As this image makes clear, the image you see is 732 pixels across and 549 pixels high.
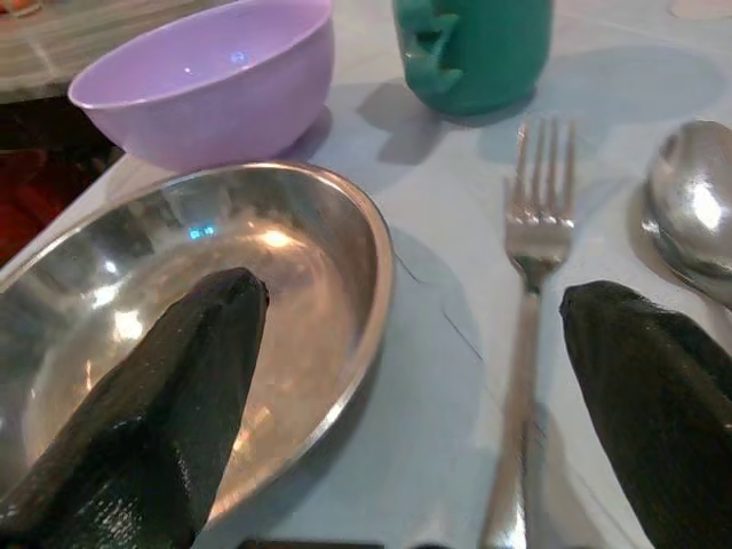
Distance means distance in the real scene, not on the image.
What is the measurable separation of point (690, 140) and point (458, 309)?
0.10 meters

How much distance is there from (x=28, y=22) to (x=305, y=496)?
943 millimetres

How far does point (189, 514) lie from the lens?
6.6 centimetres

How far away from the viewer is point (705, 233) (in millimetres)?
139

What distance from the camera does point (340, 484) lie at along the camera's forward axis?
0.420ft

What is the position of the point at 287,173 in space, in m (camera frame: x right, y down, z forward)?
(-0.031, -0.037, 0.183)

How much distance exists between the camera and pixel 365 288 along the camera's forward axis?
6.13 inches

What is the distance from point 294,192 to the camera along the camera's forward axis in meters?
0.18

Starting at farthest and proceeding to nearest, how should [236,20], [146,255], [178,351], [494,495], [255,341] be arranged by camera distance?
[236,20] > [146,255] > [494,495] > [255,341] > [178,351]

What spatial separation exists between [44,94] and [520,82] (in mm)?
525

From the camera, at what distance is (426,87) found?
0.699 ft

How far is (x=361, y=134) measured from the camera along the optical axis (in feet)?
0.85

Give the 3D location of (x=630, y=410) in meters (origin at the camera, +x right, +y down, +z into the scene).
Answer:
(0.043, 0.023, 0.076)

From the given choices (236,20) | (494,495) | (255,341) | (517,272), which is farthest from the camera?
(236,20)

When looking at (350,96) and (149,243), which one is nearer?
(149,243)

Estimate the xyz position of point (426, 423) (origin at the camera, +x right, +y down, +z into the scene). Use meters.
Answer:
(0.017, 0.045, 0.135)

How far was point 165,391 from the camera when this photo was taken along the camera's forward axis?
0.198 ft

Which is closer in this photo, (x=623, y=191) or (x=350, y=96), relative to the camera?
(x=623, y=191)

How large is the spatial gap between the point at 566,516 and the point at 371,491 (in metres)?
0.05

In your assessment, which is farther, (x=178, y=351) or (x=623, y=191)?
(x=623, y=191)

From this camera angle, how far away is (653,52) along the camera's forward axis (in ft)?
0.83

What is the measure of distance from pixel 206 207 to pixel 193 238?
0.01 m

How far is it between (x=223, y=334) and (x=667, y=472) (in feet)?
0.23
